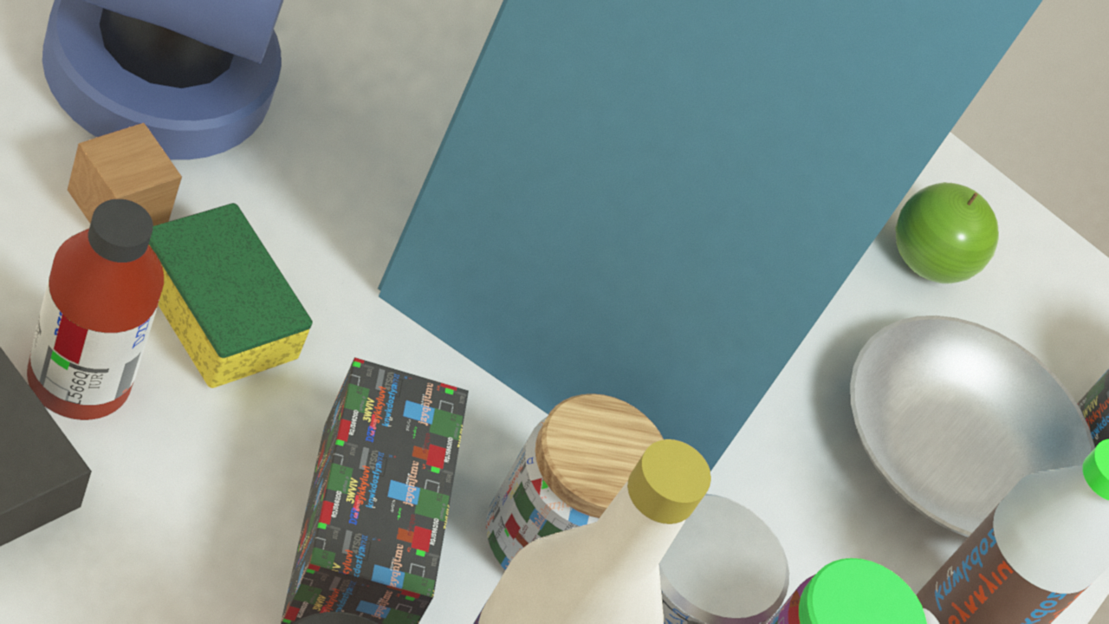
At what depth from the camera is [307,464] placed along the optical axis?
3.914 ft

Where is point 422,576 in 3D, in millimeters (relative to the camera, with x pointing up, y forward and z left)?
(-132, 1093, 66)

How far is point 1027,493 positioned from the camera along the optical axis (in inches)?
45.42

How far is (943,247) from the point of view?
54.80 inches

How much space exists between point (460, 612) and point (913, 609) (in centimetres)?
23.9

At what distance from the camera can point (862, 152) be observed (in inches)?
40.87

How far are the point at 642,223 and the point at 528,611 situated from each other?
0.27 m

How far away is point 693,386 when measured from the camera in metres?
1.19

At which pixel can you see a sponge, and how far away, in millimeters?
(227,295), 1198 millimeters

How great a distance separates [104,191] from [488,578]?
0.989 feet

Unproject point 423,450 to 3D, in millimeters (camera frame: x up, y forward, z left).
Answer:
(-72, 1139, 68)

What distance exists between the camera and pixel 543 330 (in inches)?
48.23

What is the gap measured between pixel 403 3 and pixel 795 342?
0.43m

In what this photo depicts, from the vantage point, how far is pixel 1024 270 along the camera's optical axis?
4.825 ft

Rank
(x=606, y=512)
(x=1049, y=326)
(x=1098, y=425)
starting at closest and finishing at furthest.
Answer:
(x=606, y=512), (x=1098, y=425), (x=1049, y=326)

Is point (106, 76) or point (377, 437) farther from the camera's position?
point (106, 76)

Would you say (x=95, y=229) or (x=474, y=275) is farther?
(x=474, y=275)

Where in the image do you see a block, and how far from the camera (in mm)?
[125,173], 1217 mm

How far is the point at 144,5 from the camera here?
121.2 centimetres
